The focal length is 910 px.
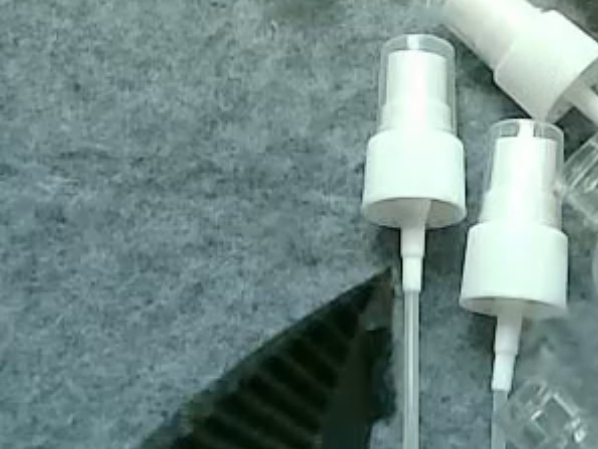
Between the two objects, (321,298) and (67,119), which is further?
(67,119)

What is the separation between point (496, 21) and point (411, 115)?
30mm

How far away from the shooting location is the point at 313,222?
213mm

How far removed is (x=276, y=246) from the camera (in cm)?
21.3

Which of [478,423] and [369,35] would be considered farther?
[369,35]

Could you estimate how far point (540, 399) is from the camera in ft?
0.620

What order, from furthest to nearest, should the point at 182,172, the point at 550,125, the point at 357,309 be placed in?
the point at 182,172 > the point at 550,125 > the point at 357,309

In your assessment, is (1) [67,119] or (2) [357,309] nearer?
(2) [357,309]

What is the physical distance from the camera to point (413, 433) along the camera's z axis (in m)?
0.197

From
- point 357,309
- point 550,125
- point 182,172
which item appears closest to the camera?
point 357,309

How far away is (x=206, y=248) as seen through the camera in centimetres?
21.6

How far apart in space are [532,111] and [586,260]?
3.6cm

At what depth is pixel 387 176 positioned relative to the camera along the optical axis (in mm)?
194

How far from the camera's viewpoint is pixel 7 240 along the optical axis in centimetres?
22.4

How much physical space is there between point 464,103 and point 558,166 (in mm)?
32

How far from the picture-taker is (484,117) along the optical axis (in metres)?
0.213

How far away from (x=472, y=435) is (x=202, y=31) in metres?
0.117

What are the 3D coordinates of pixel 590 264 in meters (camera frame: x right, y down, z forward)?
(0.066, 0.009, 0.199)

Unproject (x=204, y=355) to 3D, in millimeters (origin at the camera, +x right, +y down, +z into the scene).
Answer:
(-21, 29, 210)

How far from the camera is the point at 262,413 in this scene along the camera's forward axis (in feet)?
0.357

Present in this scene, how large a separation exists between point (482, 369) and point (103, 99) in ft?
0.367

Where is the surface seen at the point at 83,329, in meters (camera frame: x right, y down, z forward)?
(-0.048, 0.023, 0.216)

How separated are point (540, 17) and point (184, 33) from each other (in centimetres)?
8.9
